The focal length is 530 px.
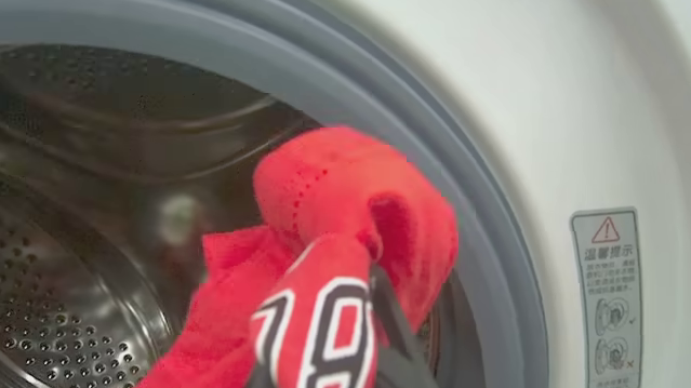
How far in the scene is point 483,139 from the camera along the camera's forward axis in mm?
172

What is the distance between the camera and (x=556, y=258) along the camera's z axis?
19.2 centimetres

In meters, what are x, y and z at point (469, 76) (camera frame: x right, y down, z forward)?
(0.039, -0.036, 0.165)

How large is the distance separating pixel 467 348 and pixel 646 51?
0.395ft

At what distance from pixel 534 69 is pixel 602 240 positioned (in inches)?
2.79

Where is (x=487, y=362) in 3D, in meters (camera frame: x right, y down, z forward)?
(0.052, 0.062, 0.193)

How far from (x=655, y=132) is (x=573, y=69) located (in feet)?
0.13

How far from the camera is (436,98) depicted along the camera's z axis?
162mm

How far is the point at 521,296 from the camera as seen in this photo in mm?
189

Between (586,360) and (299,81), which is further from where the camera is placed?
(586,360)

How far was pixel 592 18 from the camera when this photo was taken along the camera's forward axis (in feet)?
0.55

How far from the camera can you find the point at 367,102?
155 mm

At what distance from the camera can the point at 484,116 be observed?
169 millimetres

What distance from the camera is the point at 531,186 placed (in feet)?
0.59

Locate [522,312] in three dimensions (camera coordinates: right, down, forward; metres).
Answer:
(0.064, 0.044, 0.191)

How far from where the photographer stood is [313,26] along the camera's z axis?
14.7cm

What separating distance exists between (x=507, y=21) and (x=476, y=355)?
0.388 ft

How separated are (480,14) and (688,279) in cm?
13.2

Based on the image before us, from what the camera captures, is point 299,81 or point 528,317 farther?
point 528,317

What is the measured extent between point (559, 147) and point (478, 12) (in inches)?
2.15
